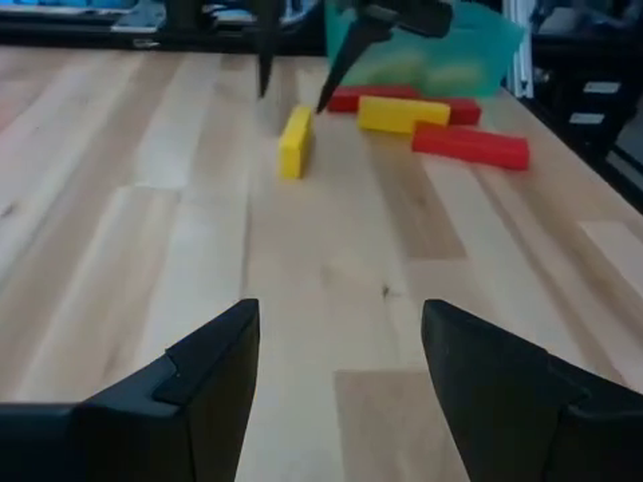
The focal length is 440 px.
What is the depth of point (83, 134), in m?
0.346
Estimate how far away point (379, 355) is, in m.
0.199
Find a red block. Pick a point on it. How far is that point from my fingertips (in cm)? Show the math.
Where the fingertips would meet: at (344, 320), depth ≈ 11.0 cm
Red block: at (458, 142), depth ≈ 34.1 cm
Forward = object depth - fingertip depth = 34.1 - 11.0 = 23.1 cm
Right of the fingertips ≈ 11.2 cm
Down from the fingertips ≈ -10.0 cm
Total distance = √(forward² + right² + down²) = √(23.1² + 11.2² + (-10.0)²) = 27.6 cm
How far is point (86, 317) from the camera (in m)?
0.207
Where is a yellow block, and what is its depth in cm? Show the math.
Position in the image: (387, 114)
Edge pixels: (358, 112), (447, 119)
Apparent size = √((447 - 358)² + (119 - 112)²) = 89 px
True size ≈ 7.5 cm
Distance from the camera = focal length × true size / apparent size = 440 × 7.5 / 89 = 37.1 cm
